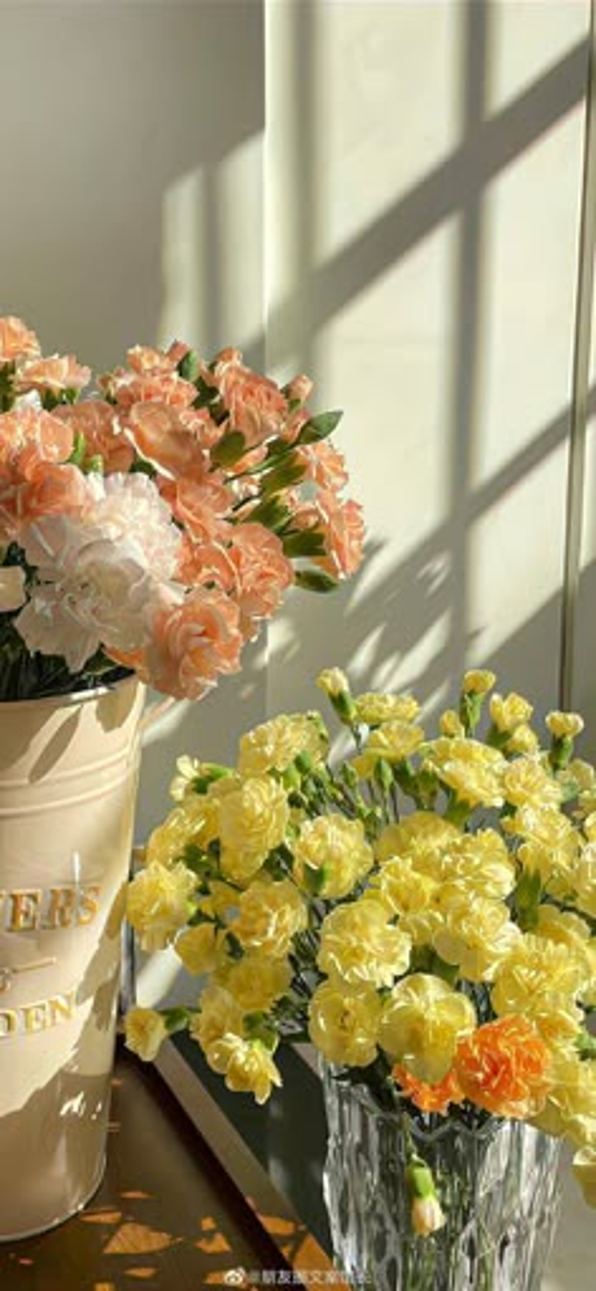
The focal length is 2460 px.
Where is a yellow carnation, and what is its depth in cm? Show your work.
Location: (425, 1024)
Edge pixels: (423, 1080), (428, 976)
Apparent size = sqrt((428 - 423)^2 + (1080 - 976)^2) = 104 px
Real size: about 5.1 cm
Distance from the camera = focal length * real size / apparent size = 2460 * 5.1 / 104 = 120.6 cm
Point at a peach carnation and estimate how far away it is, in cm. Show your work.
Location: (193, 645)
Edge pixels: (165, 690), (226, 597)
Apparent size = sqrt((226 - 165)^2 + (690 - 597)^2) = 111 px
Real size: about 5.6 cm
Distance from the camera = focal length * real size / apparent size = 2460 * 5.6 / 111 = 124.1 cm
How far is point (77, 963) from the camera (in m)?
1.37
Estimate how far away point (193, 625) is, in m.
1.24
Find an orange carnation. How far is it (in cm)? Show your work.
Location: (503, 1067)
Edge pixels: (486, 1024), (526, 1115)
Apparent size = sqrt((526 - 486)^2 + (1115 - 1024)^2) = 99 px
Real size: about 4.8 cm
Distance from the camera = focal length * real size / apparent size = 2460 * 4.8 / 99 = 119.3 cm
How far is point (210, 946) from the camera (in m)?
1.32
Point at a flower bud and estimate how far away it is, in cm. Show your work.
Location: (423, 1198)
Edge pixels: (415, 1158), (428, 1236)
Apparent size = sqrt((428 - 415)^2 + (1236 - 1158)^2) = 79 px
Real size: about 3.9 cm
Distance from the camera = focal length * real size / apparent size = 2460 * 3.9 / 79 = 121.4 cm
